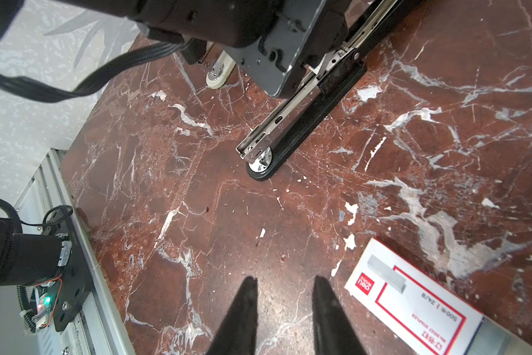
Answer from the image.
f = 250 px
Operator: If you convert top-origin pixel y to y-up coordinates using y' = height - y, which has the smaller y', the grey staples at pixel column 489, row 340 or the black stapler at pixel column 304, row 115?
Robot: the grey staples
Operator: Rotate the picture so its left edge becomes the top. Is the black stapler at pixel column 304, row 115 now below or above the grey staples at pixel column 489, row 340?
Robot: above
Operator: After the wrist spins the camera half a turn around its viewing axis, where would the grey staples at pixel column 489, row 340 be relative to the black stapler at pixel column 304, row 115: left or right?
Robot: left
